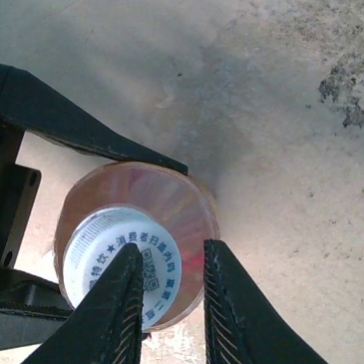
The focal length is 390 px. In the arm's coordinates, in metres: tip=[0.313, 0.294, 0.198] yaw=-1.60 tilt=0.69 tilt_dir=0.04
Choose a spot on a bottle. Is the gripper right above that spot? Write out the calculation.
Bottle: pixel (183, 196)
Spot straight below the gripper: (177, 255)
Offset right in the picture ≈ 0.000 m
Offset up in the picture ≈ 0.018 m
Picture right, in the arm's axes = (cos(yaw), sin(yaw)) = (cos(-1.60), sin(-1.60)) = (-0.029, -1.000)
Picture up, in the arm's axes = (-sin(yaw), cos(yaw)) = (1.000, -0.029)
Move = offset right × picture right + offset up × picture up = 0.000 × (-0.029, -1.000) + 0.018 × (1.000, -0.029) = (0.018, -0.001) m
Target = tip + move = (0.313, 0.294) + (0.018, -0.001) = (0.331, 0.293) m
Length of the move = √(0.018² + (-0.001)²) = 0.018 m
Lined up (within 0.02 m)? 0.018 < 0.02, so yes
